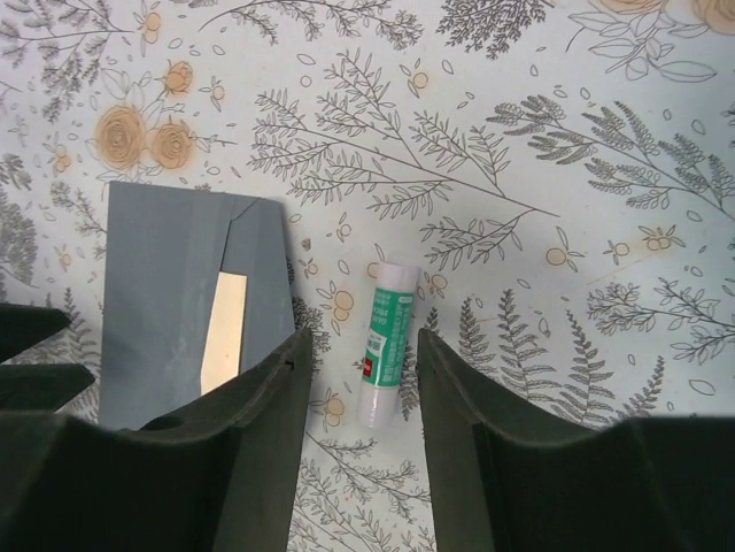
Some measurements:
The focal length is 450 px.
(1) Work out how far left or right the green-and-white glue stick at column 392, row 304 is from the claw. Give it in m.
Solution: Roughly 0.013 meters to the right for the green-and-white glue stick at column 392, row 304.
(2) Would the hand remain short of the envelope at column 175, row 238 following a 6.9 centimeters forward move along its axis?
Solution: Yes
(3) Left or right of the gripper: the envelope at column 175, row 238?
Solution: I'm going with left.
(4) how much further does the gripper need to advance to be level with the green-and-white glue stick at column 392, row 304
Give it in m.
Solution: Roughly 0.049 meters.
